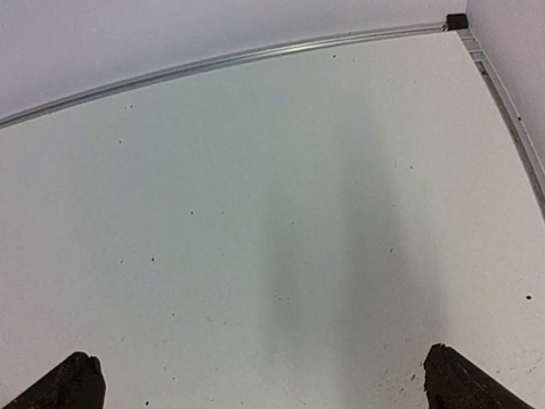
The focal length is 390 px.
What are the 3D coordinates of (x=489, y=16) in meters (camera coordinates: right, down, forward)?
(0.285, -0.239, 0.416)

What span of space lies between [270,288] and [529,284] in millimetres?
237

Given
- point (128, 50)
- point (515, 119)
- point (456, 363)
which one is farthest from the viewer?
point (128, 50)

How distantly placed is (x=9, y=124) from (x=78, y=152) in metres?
0.25

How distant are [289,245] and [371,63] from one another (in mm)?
256

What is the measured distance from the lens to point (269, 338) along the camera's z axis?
1.078 feet

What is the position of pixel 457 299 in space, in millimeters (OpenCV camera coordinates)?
(160, 83, 309)

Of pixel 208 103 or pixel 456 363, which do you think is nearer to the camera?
pixel 456 363

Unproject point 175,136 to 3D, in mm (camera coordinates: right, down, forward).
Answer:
(-119, -83, 466)

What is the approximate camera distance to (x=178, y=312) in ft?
1.17

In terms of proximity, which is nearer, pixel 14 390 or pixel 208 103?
pixel 14 390

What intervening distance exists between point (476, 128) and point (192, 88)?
35.7cm

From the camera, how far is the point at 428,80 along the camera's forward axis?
16.83 inches

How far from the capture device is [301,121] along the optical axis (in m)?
0.43

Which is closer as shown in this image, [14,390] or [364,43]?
[14,390]

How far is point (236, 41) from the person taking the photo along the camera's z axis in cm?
53.4

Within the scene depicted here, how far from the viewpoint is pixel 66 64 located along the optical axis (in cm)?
54.2

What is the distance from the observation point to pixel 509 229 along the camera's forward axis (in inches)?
12.79

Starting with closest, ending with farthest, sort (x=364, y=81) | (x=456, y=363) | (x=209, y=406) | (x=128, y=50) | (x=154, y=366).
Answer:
1. (x=456, y=363)
2. (x=209, y=406)
3. (x=154, y=366)
4. (x=364, y=81)
5. (x=128, y=50)

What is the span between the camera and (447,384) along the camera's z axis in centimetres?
8.9

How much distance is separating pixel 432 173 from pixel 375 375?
0.20 meters

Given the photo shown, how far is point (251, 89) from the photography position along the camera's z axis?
47.6 cm

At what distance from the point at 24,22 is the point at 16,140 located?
0.644 ft
